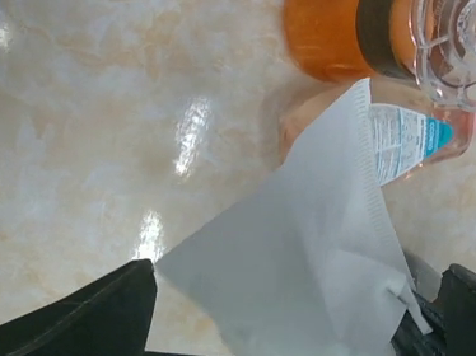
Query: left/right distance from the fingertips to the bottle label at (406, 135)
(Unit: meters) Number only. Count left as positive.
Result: -0.086
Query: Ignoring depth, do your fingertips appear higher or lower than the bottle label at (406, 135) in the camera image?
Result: lower
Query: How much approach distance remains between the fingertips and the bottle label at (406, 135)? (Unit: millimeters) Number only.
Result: 209
